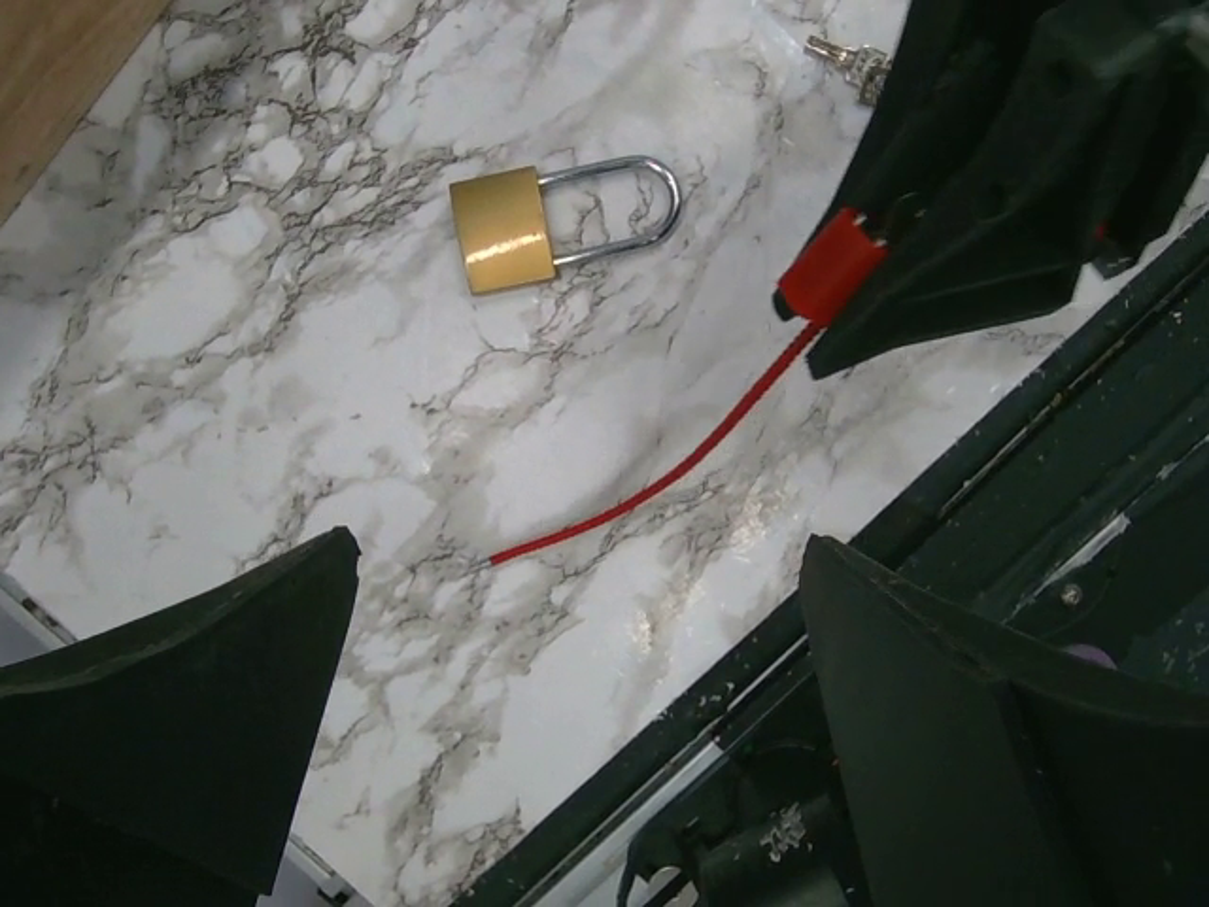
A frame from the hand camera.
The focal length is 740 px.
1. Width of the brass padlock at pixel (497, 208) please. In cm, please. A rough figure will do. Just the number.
5
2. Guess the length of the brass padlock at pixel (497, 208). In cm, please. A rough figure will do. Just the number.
11
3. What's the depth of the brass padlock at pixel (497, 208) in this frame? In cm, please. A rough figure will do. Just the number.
37
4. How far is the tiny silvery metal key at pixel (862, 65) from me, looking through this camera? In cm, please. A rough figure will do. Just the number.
36
